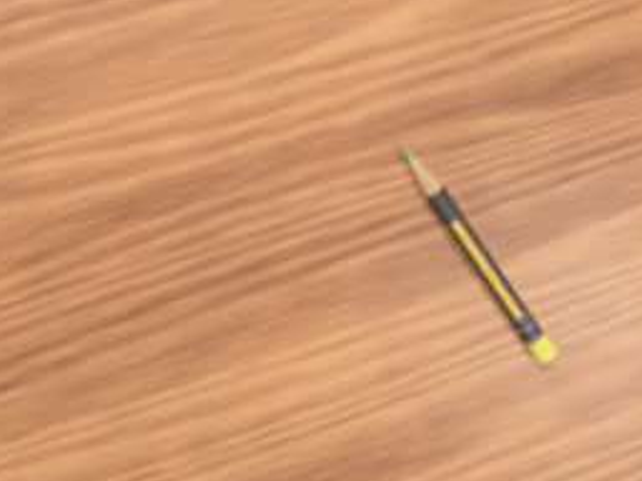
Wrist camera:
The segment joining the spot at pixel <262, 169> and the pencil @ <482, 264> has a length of 89 millimeters.
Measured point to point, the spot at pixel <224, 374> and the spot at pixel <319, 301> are 44 millimeters apart.
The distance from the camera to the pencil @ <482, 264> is 314 millimeters.
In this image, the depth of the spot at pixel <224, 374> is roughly 316 millimeters.
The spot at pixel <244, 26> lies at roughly 296 millimeters from the camera.
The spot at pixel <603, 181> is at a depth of 324 millimeters.
